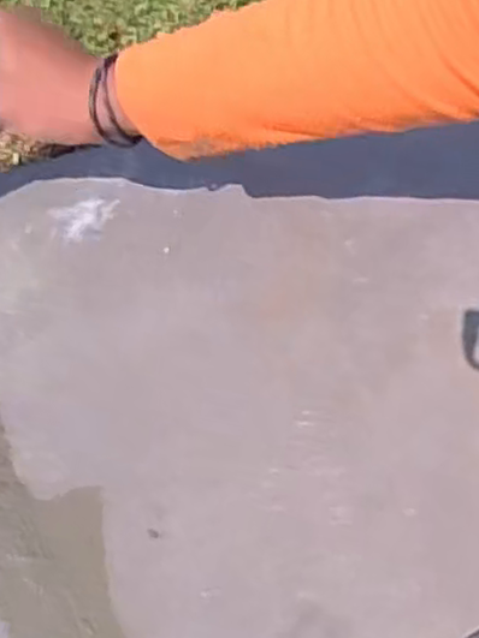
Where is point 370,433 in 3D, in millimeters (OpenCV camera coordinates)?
(85, 75, 564)

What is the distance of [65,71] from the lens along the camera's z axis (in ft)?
1.54

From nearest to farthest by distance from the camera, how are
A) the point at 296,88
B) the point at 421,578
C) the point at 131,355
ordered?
1. the point at 296,88
2. the point at 421,578
3. the point at 131,355

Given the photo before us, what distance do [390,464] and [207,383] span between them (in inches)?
5.12

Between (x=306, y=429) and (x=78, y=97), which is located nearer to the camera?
(x=78, y=97)

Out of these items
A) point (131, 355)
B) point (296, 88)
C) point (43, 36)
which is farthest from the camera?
point (131, 355)

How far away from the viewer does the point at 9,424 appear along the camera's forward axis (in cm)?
53.5

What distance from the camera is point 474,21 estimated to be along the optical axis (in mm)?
372

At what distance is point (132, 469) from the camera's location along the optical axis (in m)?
0.53

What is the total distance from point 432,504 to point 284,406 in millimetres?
111

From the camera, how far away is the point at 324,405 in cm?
57.2

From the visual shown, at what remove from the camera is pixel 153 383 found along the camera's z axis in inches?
22.19

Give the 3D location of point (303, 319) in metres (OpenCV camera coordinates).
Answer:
(0.045, 0.000, 0.606)

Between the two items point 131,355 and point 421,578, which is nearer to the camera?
point 421,578

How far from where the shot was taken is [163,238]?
24.66 inches

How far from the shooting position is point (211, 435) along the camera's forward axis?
0.55 m

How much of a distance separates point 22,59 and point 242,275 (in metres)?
0.23

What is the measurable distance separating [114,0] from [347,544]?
0.54 meters

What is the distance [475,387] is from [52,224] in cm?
32.6

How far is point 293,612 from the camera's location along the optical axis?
0.50 m

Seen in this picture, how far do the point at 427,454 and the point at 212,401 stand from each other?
0.14 meters

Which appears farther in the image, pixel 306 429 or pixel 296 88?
pixel 306 429

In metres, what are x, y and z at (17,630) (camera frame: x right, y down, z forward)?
(-0.127, 0.178, 0.473)
